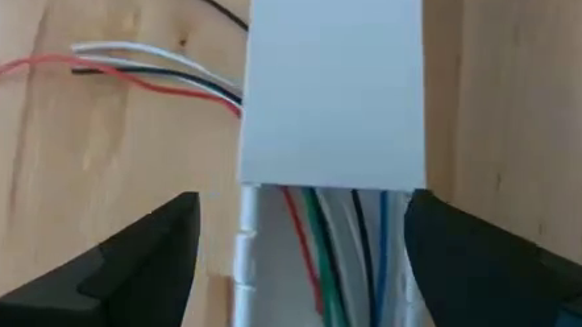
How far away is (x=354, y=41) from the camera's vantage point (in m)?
0.116

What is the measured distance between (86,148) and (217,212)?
63mm

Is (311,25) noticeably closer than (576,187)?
Yes

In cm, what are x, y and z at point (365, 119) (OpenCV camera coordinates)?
(1.9, -1.2, 11.4)

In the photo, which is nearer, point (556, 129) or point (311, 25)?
point (311, 25)

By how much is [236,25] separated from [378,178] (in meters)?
0.096

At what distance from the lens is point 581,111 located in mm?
159

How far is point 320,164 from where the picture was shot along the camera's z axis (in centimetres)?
11.3

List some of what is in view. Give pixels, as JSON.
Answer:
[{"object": "cables", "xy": [329, 253]}]

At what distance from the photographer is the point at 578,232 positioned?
0.511 ft

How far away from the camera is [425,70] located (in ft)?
0.539

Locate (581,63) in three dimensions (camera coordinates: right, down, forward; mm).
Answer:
(106, -37, 161)

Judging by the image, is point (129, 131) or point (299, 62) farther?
point (129, 131)

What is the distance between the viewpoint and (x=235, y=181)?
0.166 meters

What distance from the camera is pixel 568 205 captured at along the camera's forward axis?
0.515 ft

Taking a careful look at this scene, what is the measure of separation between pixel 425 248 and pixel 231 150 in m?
0.091

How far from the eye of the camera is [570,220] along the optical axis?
0.156 m

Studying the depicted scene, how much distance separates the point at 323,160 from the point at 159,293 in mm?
54
